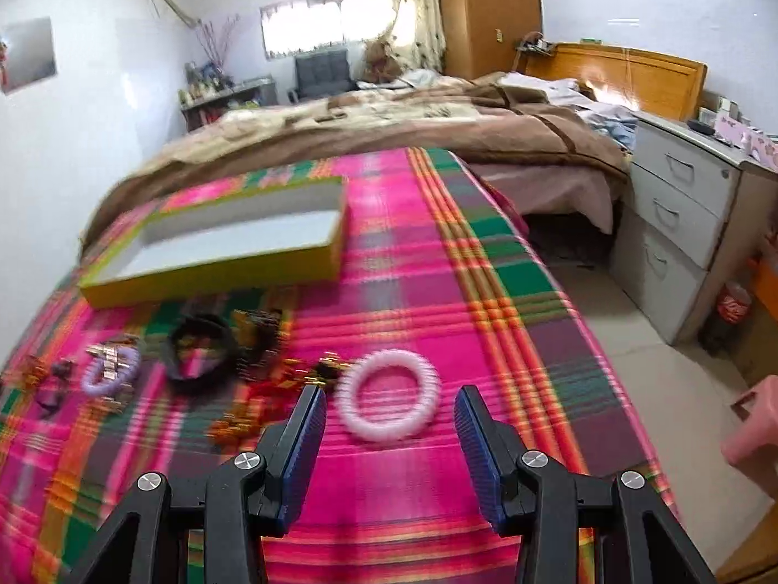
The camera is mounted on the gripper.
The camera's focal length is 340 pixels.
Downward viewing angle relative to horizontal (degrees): 38
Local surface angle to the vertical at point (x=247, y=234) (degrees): 90
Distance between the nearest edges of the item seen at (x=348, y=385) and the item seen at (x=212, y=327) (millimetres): 67
